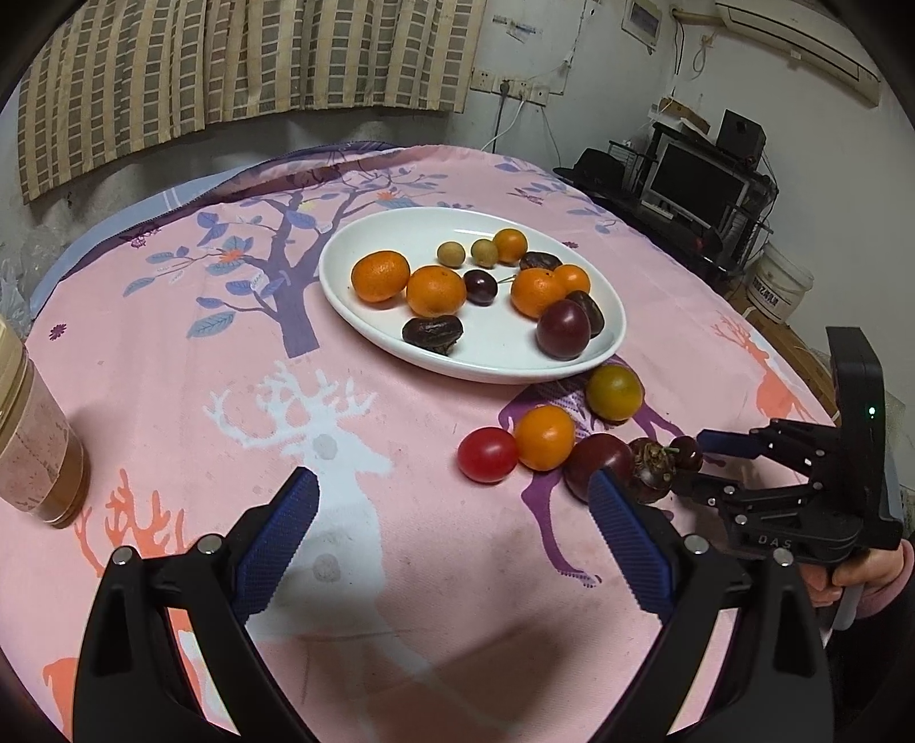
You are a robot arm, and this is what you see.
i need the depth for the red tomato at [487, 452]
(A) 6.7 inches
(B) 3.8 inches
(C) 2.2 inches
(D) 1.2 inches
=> (A) 6.7 inches
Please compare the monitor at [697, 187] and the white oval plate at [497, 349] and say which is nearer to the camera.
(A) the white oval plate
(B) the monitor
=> (A) the white oval plate
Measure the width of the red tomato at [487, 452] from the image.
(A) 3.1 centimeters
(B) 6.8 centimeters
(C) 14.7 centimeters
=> (A) 3.1 centimeters
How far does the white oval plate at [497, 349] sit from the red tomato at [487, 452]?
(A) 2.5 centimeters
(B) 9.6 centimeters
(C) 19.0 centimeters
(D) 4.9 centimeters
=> (B) 9.6 centimeters
